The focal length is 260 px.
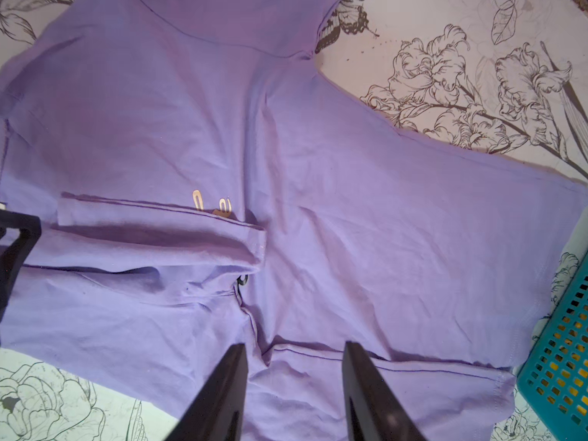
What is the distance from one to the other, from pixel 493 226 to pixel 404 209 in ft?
0.38

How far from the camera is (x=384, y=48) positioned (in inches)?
9.99

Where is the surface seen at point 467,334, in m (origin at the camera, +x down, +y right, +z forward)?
(0.130, 0.214, 0.321)

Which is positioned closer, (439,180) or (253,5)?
(253,5)

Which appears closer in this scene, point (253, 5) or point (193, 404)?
point (193, 404)

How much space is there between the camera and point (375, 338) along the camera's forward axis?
0.30 metres

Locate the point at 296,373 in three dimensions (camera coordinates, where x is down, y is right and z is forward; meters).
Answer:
(0.159, 0.003, 0.293)

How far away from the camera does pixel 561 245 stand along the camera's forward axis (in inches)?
12.57

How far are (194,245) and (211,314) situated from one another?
0.07 m

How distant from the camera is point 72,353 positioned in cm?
25.2

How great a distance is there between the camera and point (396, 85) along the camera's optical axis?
0.857 ft

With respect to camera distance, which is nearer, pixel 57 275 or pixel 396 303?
pixel 57 275

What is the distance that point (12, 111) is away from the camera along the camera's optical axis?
0.22m

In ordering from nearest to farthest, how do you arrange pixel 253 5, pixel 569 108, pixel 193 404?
1. pixel 193 404
2. pixel 253 5
3. pixel 569 108

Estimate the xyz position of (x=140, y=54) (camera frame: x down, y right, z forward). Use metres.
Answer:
(-0.136, -0.135, 0.224)

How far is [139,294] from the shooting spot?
0.834ft

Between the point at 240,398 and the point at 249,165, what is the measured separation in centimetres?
19.3

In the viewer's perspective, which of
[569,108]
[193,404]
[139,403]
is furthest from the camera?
[569,108]

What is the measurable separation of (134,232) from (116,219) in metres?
0.02

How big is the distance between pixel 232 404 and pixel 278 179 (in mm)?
198

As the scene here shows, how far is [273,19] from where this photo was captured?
0.23 m

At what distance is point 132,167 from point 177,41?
0.11m

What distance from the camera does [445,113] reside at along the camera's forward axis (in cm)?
27.4
